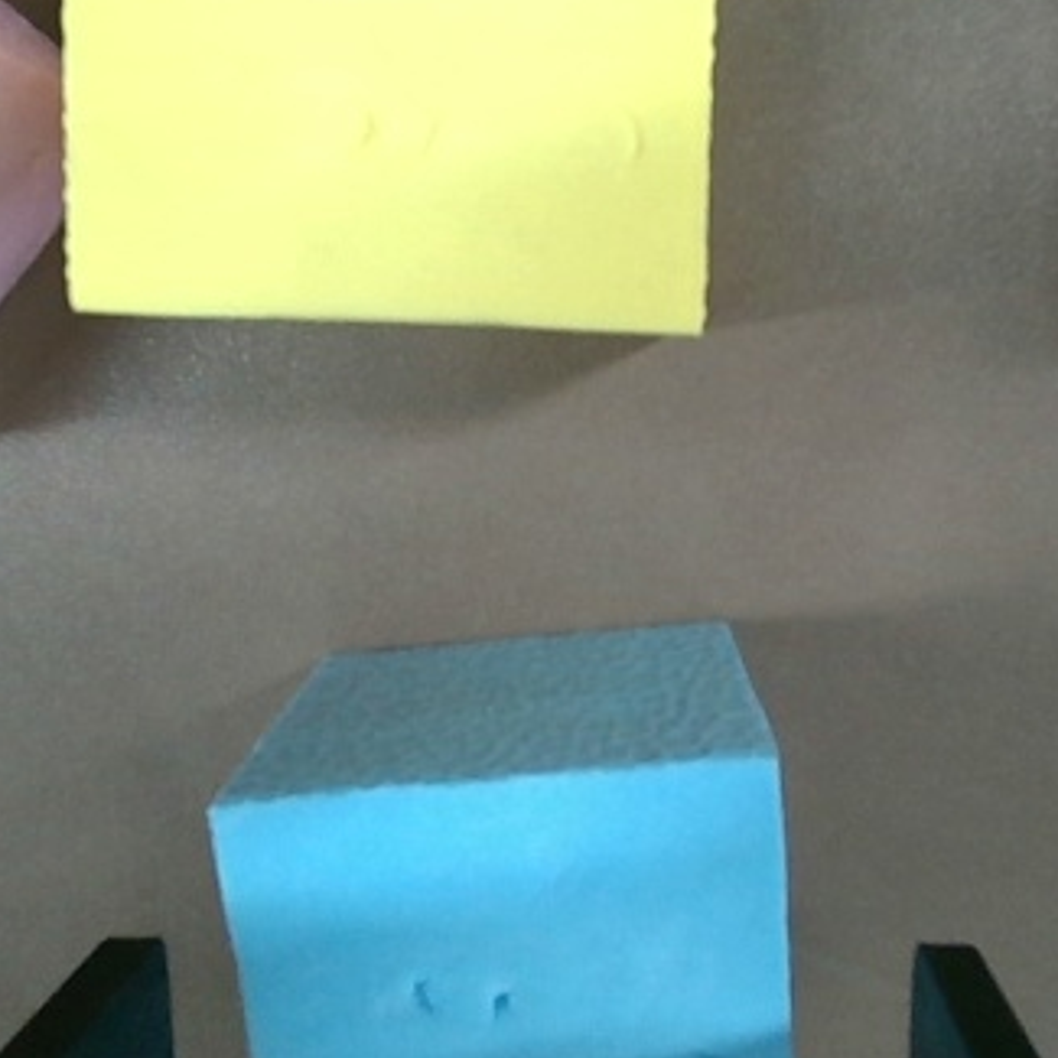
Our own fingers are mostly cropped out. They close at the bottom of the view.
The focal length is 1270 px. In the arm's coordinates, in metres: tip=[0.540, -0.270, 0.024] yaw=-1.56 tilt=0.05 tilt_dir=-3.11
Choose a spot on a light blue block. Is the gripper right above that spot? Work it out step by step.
Light blue block: pixel (512, 965)
Spot straight below the gripper: (539, 1014)
Gap right in the picture ≈ -0.001 m
Gap up in the picture ≈ 0.021 m
Picture right, in the arm's axes = (cos(yaw), sin(yaw)) = (cos(-1.56), sin(-1.56)) = (0.011, -1.000)
Picture up, in the arm's axes = (-sin(yaw), cos(yaw)) = (1.000, 0.011)
Move = gap right · picture right + gap up · picture up = -0.001 · (0.011, -1.000) + 0.021 · (1.000, 0.011) = (0.021, 0.001) m
New position = tip + move = (0.540, -0.270) + (0.021, 0.001) = (0.561, -0.269) m
Length of the move = √(0.021² + 0.001²) = 0.021 m
Lined up (within 0.02 m)? 0.021 ≥ 0.02, so no
